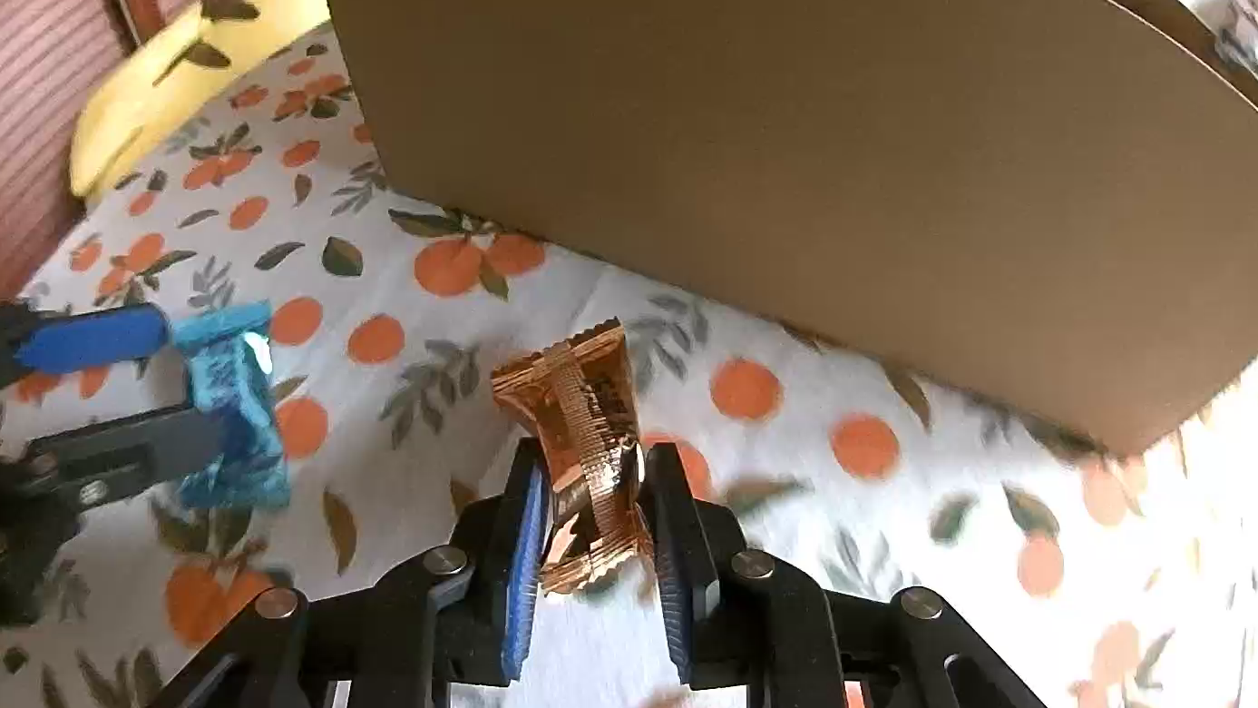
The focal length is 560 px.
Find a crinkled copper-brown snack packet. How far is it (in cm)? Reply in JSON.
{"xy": [571, 391], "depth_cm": 11.6}
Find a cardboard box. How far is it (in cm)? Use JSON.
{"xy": [818, 84], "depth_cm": 9.7}
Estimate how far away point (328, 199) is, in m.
0.21
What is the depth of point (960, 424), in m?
0.14
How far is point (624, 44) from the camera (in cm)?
11.1
